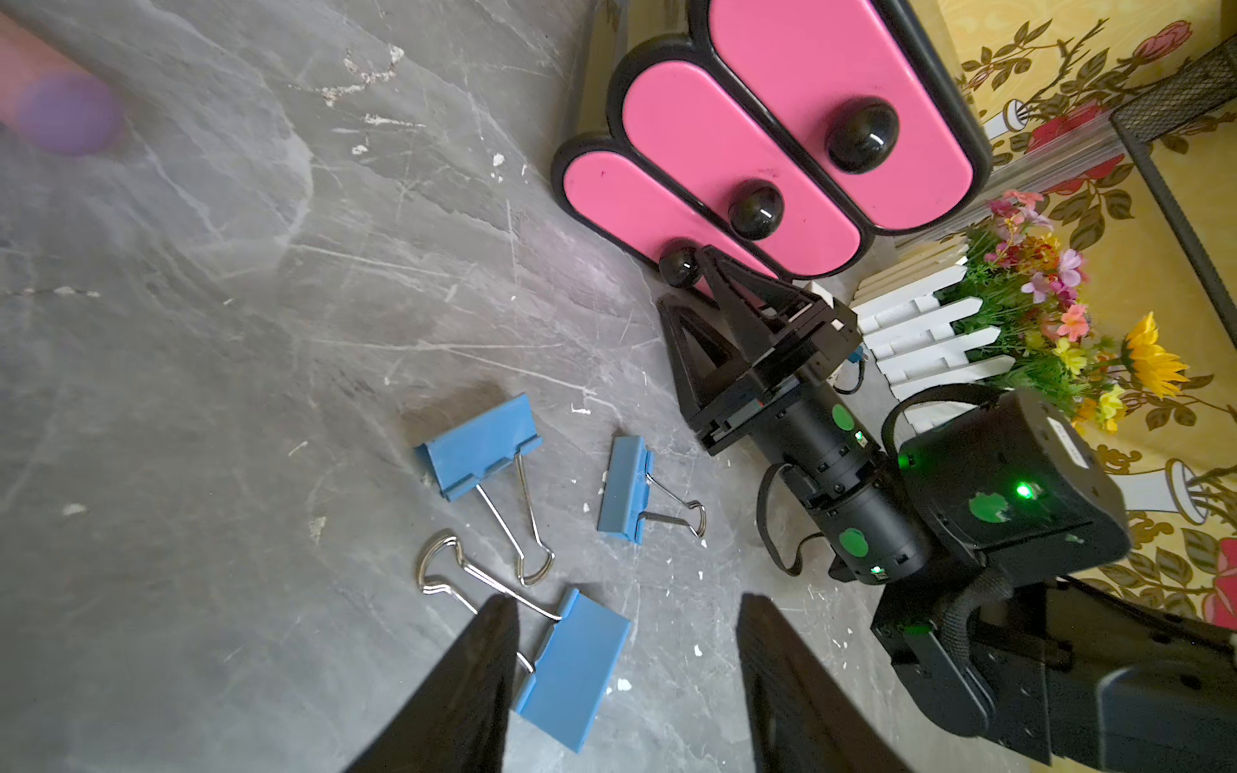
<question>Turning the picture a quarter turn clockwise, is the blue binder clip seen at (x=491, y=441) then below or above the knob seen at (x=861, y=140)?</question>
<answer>Above.</answer>
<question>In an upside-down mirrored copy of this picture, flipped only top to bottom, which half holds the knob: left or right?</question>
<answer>Right.</answer>
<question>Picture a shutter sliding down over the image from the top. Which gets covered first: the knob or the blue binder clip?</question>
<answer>The knob.</answer>
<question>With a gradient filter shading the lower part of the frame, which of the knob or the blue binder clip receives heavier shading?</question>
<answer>The blue binder clip.</answer>
